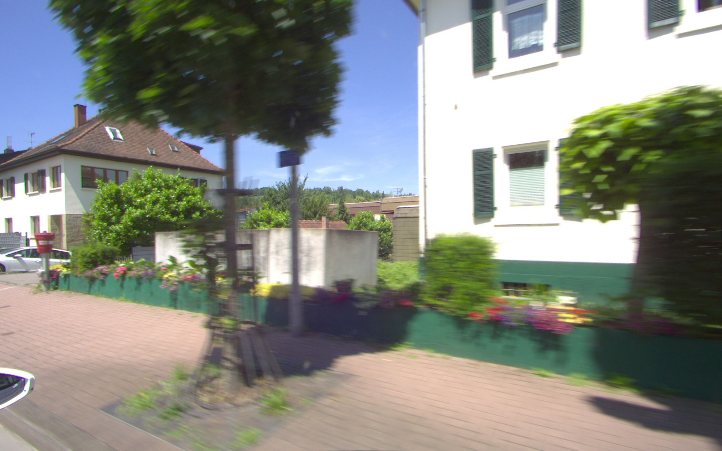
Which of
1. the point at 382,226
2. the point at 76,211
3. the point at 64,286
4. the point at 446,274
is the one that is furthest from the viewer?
the point at 382,226

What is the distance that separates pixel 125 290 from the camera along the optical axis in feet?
24.7

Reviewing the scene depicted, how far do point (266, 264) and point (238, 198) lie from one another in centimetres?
614

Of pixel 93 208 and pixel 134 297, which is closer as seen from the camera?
pixel 134 297

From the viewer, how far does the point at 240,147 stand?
10.4 feet

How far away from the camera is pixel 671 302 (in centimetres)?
283

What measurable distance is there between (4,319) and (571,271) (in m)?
10.4

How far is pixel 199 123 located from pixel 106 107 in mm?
736

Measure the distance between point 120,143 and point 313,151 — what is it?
87.4ft

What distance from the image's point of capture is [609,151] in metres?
4.67

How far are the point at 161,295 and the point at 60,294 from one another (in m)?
3.44

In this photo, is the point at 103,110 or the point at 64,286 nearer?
the point at 103,110

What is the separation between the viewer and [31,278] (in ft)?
39.7

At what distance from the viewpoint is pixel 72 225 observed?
2144 centimetres

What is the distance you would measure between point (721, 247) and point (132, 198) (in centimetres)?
2225

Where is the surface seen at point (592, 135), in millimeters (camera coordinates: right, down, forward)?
(2860, -1159, 4566)

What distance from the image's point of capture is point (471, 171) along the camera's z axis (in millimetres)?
8813

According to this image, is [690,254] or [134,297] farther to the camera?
[134,297]

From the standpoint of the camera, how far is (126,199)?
19410 mm

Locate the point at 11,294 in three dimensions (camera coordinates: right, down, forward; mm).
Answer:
(-8163, 1400, 8610)

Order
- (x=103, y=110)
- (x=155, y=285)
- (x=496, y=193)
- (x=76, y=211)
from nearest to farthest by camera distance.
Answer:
1. (x=103, y=110)
2. (x=155, y=285)
3. (x=496, y=193)
4. (x=76, y=211)

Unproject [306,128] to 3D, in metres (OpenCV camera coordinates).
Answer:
(-0.50, -0.92, 3.38)

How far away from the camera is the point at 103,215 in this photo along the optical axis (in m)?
18.4
